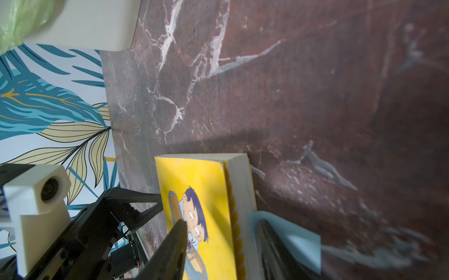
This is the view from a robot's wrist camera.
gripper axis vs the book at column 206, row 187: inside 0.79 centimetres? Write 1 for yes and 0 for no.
0

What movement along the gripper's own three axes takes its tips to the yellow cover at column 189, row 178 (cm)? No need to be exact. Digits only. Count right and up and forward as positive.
(-2, 1, 3)

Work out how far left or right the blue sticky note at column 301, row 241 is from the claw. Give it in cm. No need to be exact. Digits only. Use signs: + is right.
4

